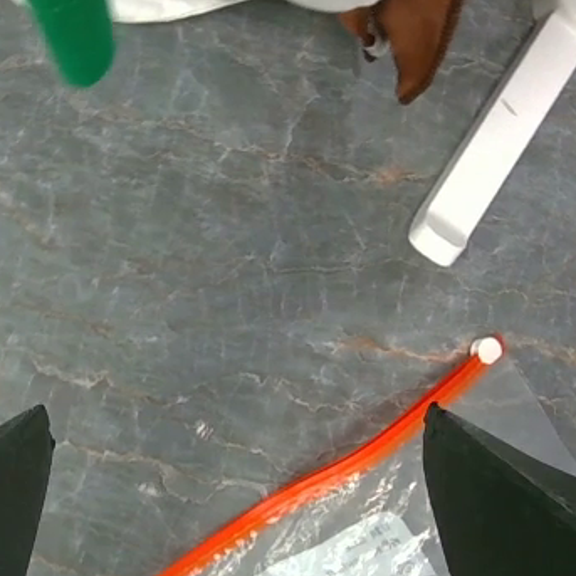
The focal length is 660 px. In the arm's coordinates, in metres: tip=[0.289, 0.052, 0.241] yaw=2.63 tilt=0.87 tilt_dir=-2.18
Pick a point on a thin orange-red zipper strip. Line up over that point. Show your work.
Thin orange-red zipper strip: pixel (319, 482)
Where the gripper would land: (196, 376)
Gap right in the picture ≈ 0.068 m
Gap up in the picture ≈ -0.060 m
Picture right, in the arm's axes = (cos(yaw), sin(yaw)) = (cos(2.63), sin(2.63)) = (-0.872, 0.490)
Picture up, in the arm's axes = (-sin(yaw), cos(yaw)) = (-0.490, -0.872)
Move = gap right * picture right + gap up * picture up = 0.068 * (-0.872, 0.490) + (-0.060) * (-0.490, -0.872) = (-0.030, 0.086) m
New position = tip + move = (0.289, 0.052) + (-0.030, 0.086) = (0.259, 0.138) m
Distance to move = sqrt((-0.030)^2 + 0.086^2) = 0.091 m
Lined up before the move (within 0.02 m)? 0.091 >= 0.02, so no
